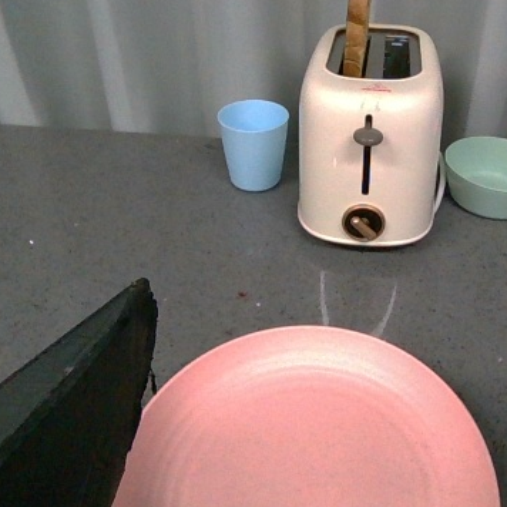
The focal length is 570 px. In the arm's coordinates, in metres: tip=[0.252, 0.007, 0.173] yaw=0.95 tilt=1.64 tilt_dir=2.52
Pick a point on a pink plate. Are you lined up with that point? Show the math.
Pink plate: at (311, 430)
Going straight down, the gripper lands: below the picture
Error right in the picture ~ -0.020 m
Error up in the picture ~ 0.192 m
Picture right, in the arm's axes = (cos(yaw), sin(yaw)) = (cos(0.95), sin(0.95)) = (0.582, 0.813)
Picture up, in the arm's axes = (-sin(yaw), cos(yaw)) = (-0.813, 0.582)
Move = error right * picture right + error up * picture up = -0.020 * (0.582, 0.813) + 0.192 * (-0.813, 0.582) = (-0.168, 0.095) m
Goal = tip + move = (0.252, 0.007) + (-0.168, 0.095) = (0.084, 0.102) m
Distance to move = sqrt((-0.168)**2 + 0.095**2) = 0.193 m
Lined up (within 0.02 m)? 0.193 >= 0.02, so no
